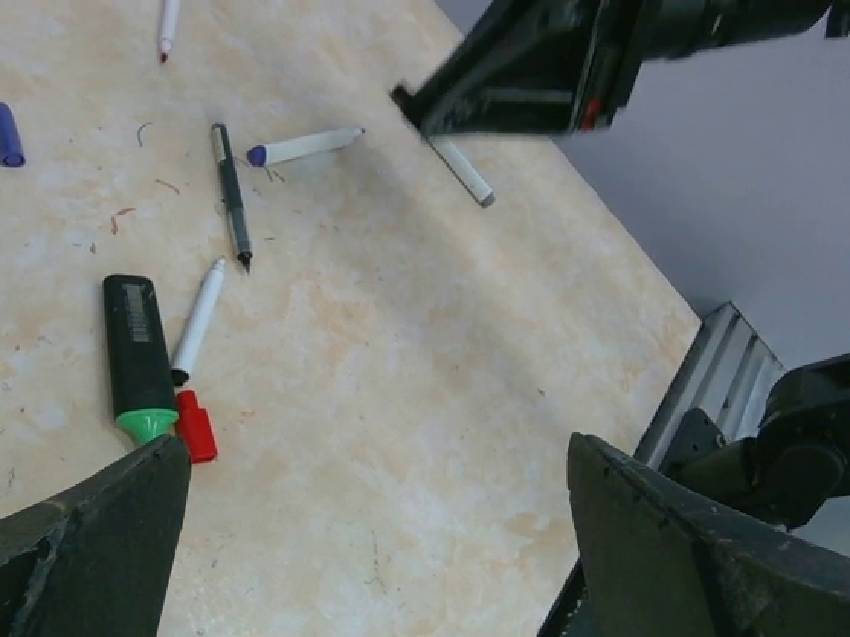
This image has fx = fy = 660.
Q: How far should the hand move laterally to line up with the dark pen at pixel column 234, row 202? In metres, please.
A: 0.083 m left
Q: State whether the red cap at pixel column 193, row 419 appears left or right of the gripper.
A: left
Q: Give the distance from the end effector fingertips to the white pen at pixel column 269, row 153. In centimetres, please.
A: about 31.5 cm
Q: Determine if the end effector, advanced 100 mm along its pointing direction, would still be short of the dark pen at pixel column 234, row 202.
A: yes
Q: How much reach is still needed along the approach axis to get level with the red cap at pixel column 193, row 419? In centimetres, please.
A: about 9.5 cm
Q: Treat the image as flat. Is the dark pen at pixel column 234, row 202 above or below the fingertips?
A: above
